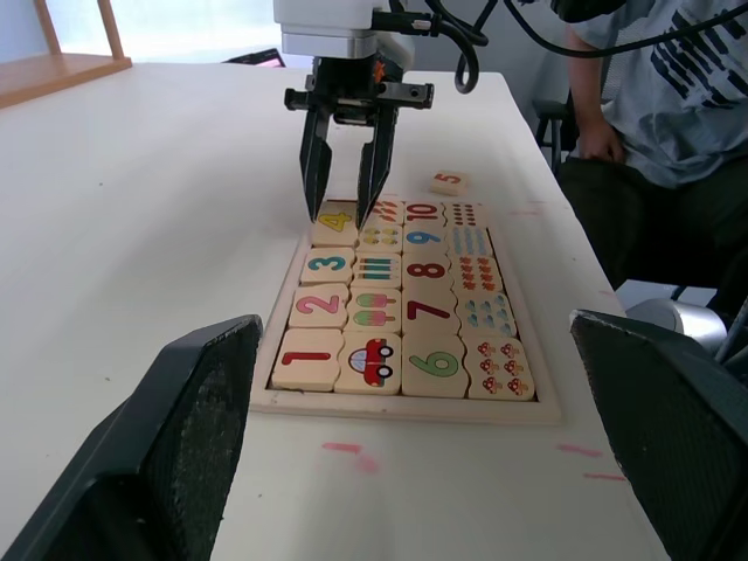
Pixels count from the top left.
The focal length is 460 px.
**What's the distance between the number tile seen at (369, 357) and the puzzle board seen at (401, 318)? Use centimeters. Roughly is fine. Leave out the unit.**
3

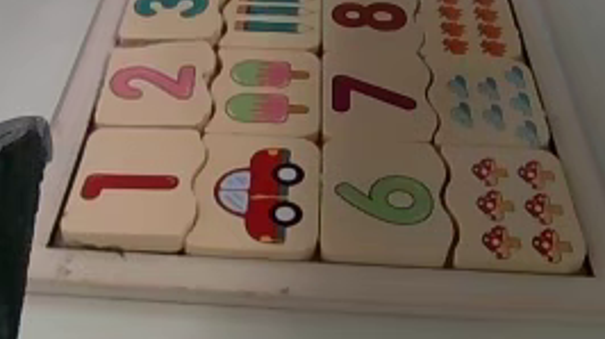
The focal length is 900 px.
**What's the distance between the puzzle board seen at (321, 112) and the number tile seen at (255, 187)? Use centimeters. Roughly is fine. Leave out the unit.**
3

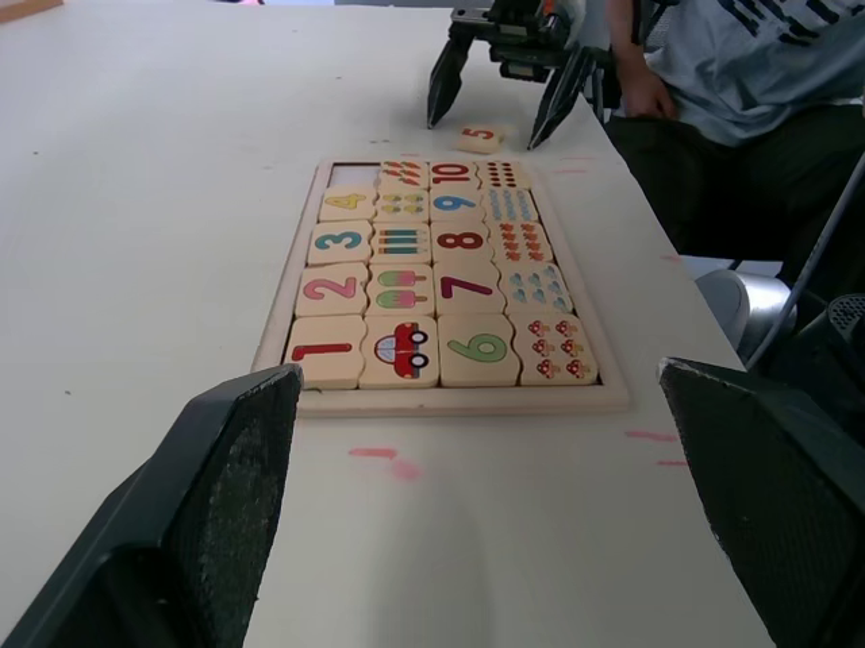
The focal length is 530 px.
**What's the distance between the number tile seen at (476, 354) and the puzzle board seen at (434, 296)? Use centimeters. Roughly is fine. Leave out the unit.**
4

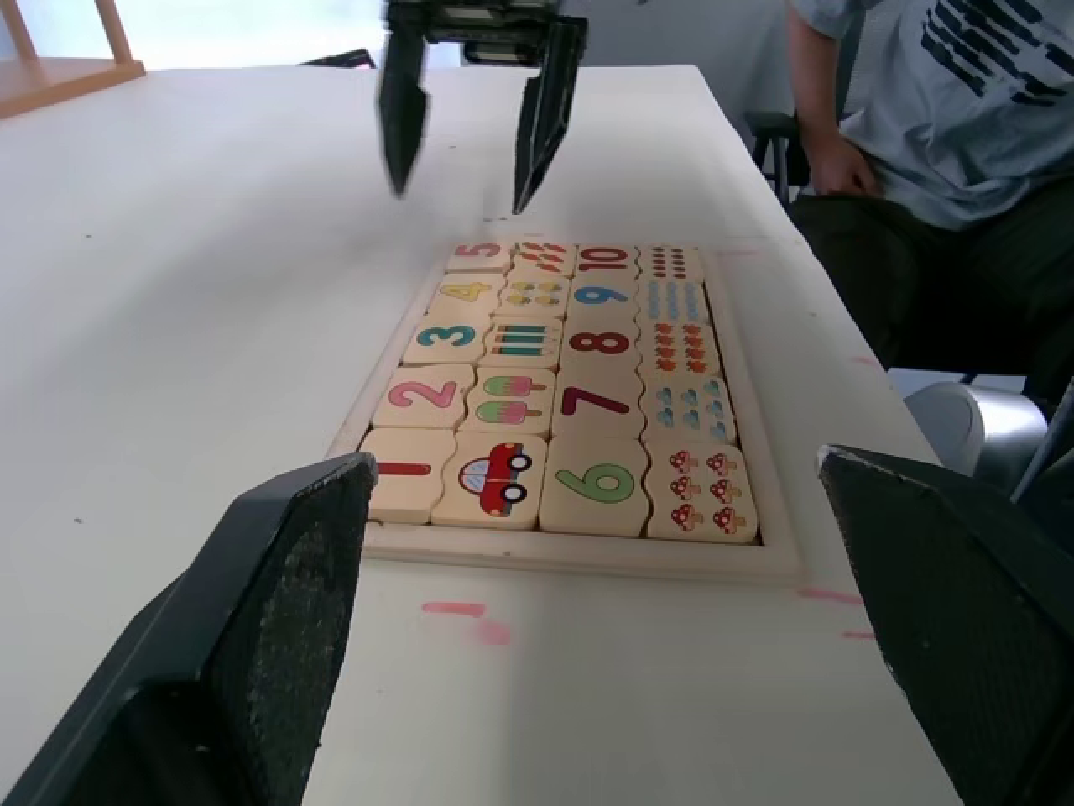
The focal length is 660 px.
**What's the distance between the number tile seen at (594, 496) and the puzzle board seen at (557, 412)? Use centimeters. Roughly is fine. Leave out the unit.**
4

